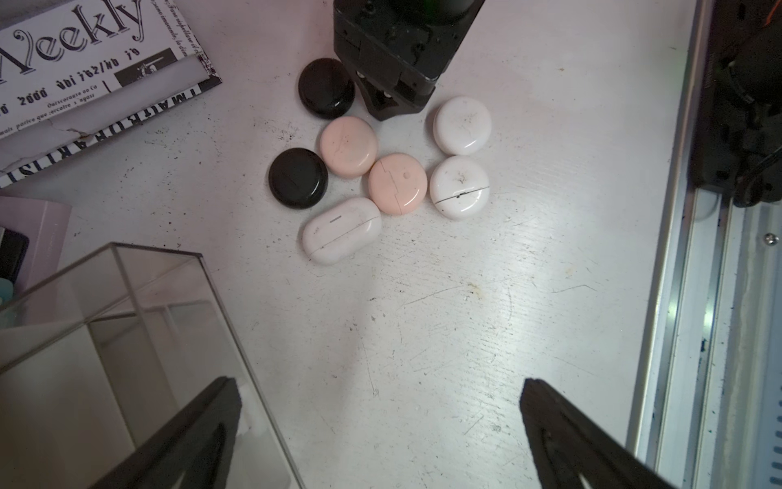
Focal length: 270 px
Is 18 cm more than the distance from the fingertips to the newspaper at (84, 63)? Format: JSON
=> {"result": false}
